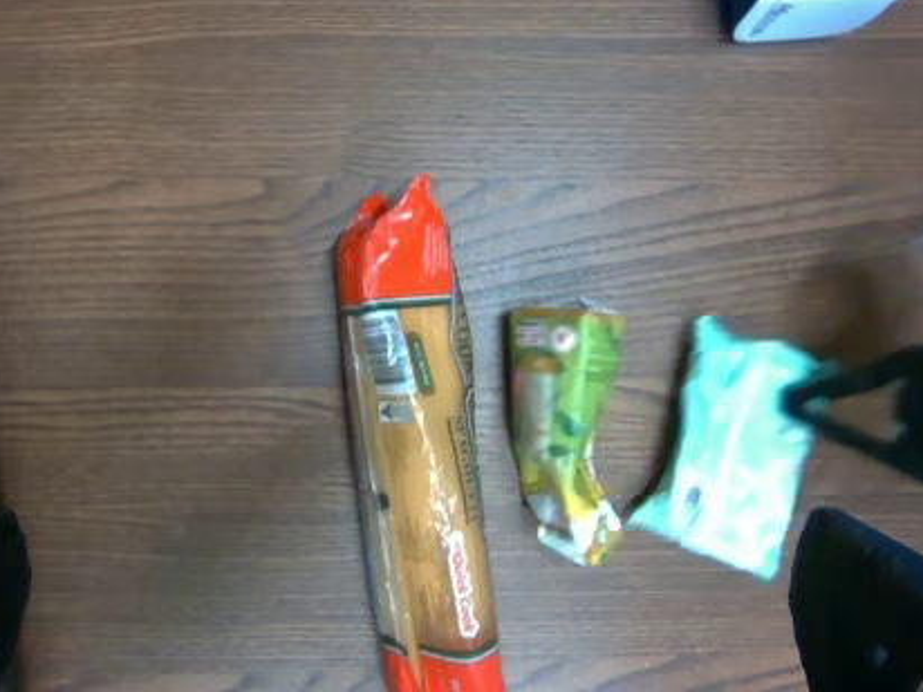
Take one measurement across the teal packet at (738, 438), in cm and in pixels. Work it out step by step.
Real span ≈ 12.8 cm
Edge pixels: (701, 553), (771, 341)
Span in the image = √((771 - 701)² + (553 - 341)²) = 223 px
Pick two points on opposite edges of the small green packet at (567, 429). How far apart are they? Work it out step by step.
Real span ≈ 13.2 cm
Edge pixels: (567, 307), (567, 558)
Span in the image = 558 - 307 = 251 px
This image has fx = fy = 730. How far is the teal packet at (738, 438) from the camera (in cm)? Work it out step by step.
Depth = focal length · real span / span in the image = 730 · 12.8 / 223 = 41.9 cm
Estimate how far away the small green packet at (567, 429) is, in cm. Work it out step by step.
Depth = focal length · real span / span in the image = 730 · 13.2 / 251 = 38.4 cm
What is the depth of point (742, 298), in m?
0.447
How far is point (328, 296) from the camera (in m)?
0.429
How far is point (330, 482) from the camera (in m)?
0.421
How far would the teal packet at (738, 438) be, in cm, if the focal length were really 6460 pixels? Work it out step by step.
Depth = focal length · real span / span in the image = 6460 · 12.8 / 223 = 370.8 cm
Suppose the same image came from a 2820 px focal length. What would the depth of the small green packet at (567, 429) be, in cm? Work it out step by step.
Depth = focal length · real span / span in the image = 2820 · 13.2 / 251 = 148.3 cm
